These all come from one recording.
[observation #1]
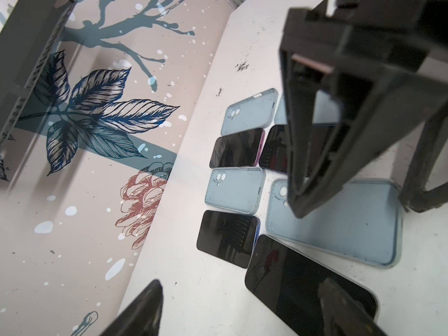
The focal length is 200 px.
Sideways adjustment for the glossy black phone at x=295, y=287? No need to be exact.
6 centimetres to the right

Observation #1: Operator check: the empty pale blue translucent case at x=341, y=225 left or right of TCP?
right

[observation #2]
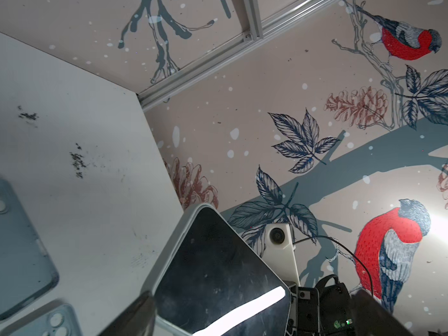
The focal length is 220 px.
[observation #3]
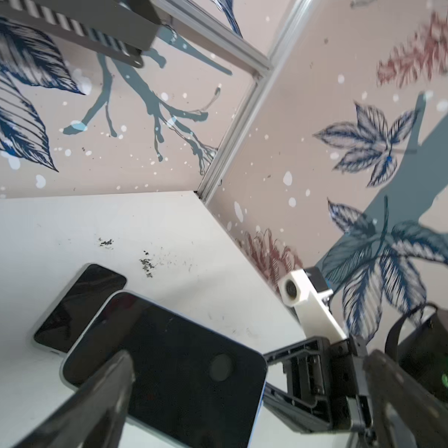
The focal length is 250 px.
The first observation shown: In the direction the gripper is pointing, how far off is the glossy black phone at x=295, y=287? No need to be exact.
~8 centimetres

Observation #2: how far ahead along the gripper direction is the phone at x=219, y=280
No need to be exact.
~4 centimetres

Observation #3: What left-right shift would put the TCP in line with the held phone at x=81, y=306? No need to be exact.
26 centimetres to the left

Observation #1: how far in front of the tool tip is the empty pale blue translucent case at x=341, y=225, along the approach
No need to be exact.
~11 centimetres

